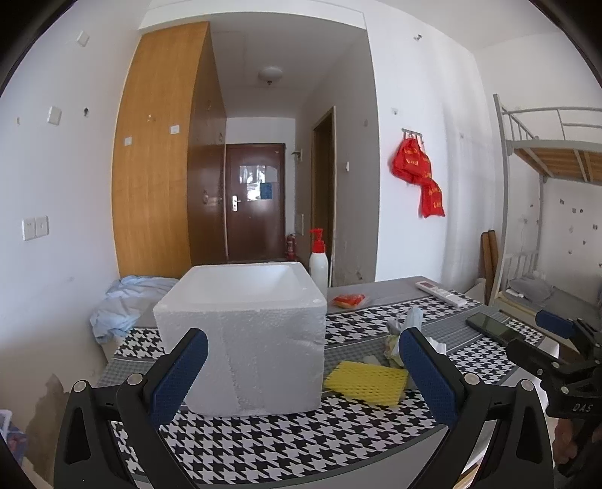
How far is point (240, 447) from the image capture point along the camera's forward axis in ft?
0.644

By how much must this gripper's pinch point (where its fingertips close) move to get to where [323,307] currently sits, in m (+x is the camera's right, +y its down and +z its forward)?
(0.020, 0.009, 0.089)

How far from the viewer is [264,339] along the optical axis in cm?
21.6

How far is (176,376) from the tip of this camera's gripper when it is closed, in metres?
0.076

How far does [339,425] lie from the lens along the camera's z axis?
233 mm

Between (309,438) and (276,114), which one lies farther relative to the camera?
(276,114)

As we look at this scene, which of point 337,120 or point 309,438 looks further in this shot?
point 337,120

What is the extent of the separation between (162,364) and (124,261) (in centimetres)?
166.2

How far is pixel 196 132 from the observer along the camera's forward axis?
1.375 metres

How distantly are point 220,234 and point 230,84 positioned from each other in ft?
6.742

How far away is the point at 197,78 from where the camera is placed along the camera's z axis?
1099 millimetres

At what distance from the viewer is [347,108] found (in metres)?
1.727

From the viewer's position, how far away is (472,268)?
1907mm

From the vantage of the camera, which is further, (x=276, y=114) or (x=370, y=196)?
(x=276, y=114)

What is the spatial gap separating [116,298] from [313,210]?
7.986ft

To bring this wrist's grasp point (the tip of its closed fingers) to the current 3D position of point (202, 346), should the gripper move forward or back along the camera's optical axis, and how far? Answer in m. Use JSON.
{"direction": "back", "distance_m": 0.032}

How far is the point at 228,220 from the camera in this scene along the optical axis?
3.720 metres

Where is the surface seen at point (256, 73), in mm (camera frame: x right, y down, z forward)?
(-528, -2136, 1952)

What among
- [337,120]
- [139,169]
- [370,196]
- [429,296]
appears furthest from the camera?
[337,120]

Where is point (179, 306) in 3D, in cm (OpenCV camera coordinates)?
(-12.3, 4.4, 20.6)

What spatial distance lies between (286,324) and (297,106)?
12.335 feet

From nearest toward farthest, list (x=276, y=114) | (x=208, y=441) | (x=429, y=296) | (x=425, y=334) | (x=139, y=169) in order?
(x=208, y=441)
(x=425, y=334)
(x=429, y=296)
(x=139, y=169)
(x=276, y=114)

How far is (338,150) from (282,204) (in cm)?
198.5

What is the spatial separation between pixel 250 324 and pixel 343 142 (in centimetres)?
210.5

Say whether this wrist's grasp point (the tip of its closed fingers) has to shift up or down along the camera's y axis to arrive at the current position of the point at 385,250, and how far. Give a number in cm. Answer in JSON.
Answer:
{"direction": "up", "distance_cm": 11.4}

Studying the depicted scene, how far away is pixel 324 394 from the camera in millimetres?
291

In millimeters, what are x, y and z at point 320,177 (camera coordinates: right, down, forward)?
(226, -1064, 2793)
